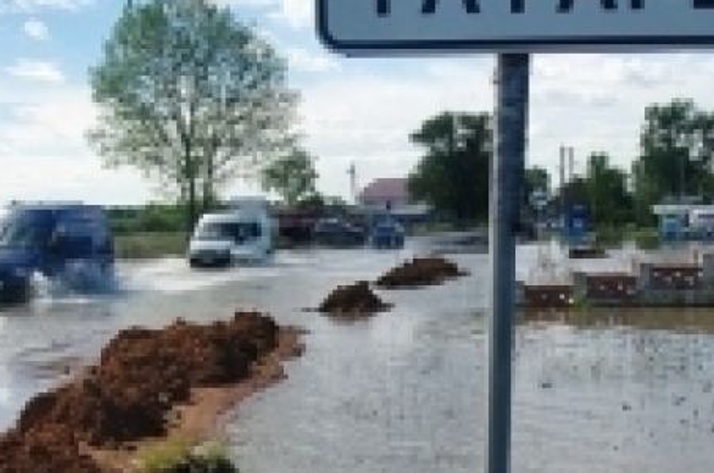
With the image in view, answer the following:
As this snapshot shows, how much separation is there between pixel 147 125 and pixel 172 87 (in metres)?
2.60

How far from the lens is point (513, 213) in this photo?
2.37 m

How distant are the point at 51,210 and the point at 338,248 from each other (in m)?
34.5

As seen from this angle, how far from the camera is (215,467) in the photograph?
8.74 meters

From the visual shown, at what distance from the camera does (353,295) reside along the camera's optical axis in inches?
1010

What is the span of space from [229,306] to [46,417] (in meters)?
15.5

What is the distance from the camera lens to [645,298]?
25296mm

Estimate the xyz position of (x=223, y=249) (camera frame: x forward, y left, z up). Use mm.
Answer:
(43022, 5070, -520)

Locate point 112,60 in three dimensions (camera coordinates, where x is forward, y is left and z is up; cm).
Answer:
(6354, 1351, 970)

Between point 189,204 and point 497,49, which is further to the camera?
point 189,204

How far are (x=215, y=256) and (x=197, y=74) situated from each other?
80.7 ft

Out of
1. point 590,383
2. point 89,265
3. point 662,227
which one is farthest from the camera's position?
point 662,227

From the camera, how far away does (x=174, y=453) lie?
9.03m

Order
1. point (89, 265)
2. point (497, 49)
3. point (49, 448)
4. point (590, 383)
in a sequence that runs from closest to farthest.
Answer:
point (497, 49), point (49, 448), point (590, 383), point (89, 265)

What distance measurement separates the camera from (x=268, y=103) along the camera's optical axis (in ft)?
220

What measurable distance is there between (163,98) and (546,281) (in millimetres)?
38557

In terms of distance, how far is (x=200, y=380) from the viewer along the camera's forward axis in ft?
47.6

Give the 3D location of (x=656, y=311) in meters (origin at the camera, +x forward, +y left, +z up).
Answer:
(24.47, -6.57, -1.64)

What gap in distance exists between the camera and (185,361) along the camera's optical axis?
15.0 meters

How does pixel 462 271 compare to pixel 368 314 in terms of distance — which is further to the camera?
pixel 462 271

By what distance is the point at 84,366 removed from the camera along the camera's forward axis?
1603 cm

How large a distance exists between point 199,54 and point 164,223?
39.7ft
